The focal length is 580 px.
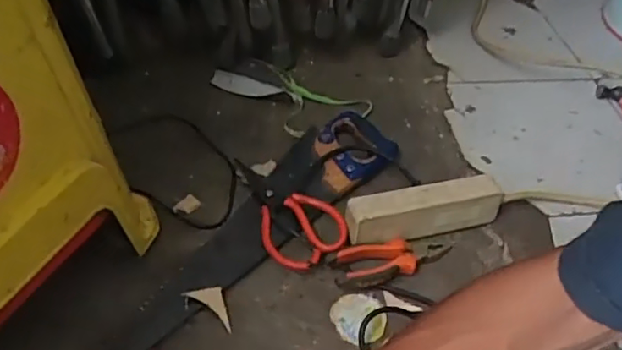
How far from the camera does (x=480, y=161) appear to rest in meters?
0.83

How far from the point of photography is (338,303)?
65.3cm

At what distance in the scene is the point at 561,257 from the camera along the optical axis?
38.2 cm

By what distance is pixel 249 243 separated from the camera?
691mm

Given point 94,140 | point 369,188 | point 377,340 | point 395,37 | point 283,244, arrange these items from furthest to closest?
1. point 395,37
2. point 369,188
3. point 283,244
4. point 377,340
5. point 94,140

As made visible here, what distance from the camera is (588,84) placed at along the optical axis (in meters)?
0.99

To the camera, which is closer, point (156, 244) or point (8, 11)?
point (8, 11)

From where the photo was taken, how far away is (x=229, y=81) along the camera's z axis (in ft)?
2.91

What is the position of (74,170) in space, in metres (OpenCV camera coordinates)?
(-0.218, -0.004, 0.537)

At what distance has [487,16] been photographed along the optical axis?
114.5 cm

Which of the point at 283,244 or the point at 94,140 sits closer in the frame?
the point at 94,140

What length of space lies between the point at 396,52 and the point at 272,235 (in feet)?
1.53

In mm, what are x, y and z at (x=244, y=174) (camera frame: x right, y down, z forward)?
(-88, 0, 764)

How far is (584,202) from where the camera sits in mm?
784

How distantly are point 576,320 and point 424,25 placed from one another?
751 mm

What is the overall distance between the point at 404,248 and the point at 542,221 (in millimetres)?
210

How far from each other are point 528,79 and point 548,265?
0.68 metres

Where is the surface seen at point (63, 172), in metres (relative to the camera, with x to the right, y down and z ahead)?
(-0.224, -0.003, 0.526)

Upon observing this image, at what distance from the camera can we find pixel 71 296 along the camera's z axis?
60.5cm

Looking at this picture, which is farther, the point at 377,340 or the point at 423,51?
the point at 423,51

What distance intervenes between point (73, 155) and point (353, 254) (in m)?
0.33

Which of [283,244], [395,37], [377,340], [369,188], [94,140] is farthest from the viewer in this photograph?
[395,37]

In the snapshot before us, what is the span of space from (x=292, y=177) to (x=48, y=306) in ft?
1.07
